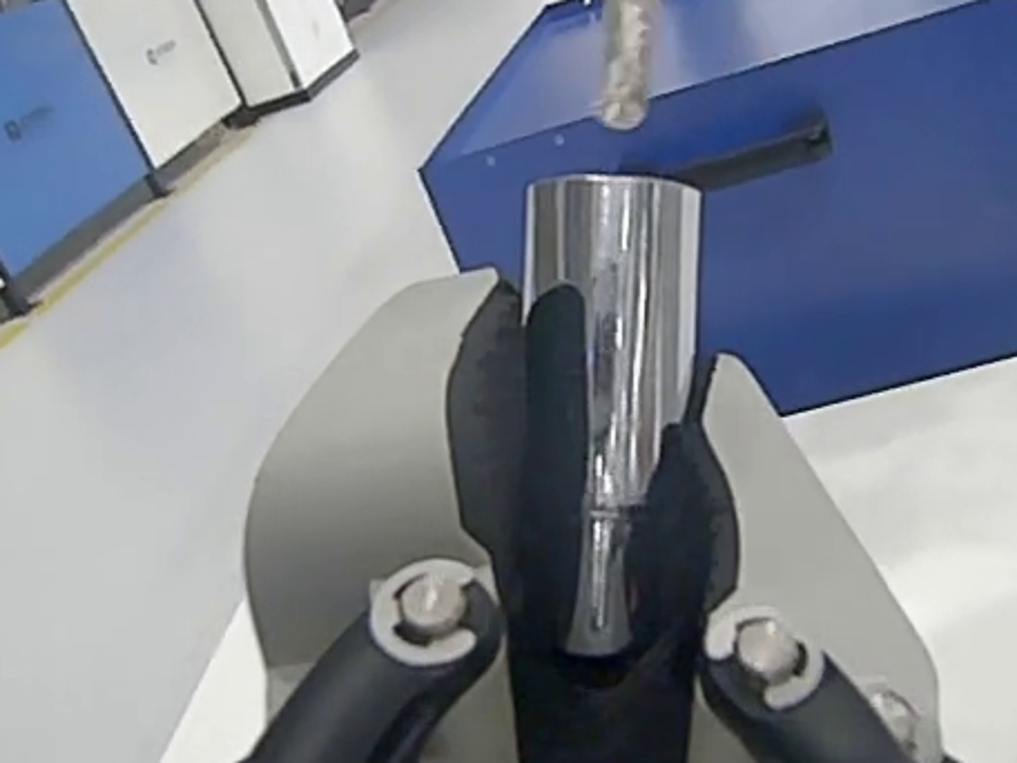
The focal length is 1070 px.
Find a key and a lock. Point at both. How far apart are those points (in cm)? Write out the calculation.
Key: at (627, 30), depth ≈ 15.9 cm
Lock: at (607, 353), depth ≈ 11.2 cm
Offset in the image plane ≈ 5.0 cm
Depth offset = 15.9 − 11.2 = 4.7 cm
Distance = √(offset in the image plane² + depth offset²) = √(5.0² + 4.7²) = 6.9 cm
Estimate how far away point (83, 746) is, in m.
1.647
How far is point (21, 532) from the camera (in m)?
2.400
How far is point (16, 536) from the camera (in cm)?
238.6
